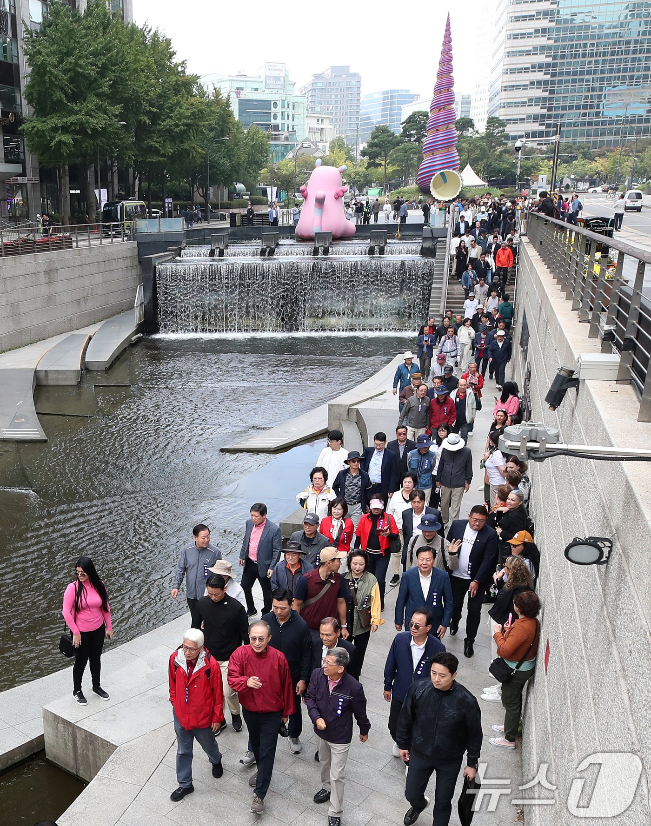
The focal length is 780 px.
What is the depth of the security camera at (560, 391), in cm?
542.6
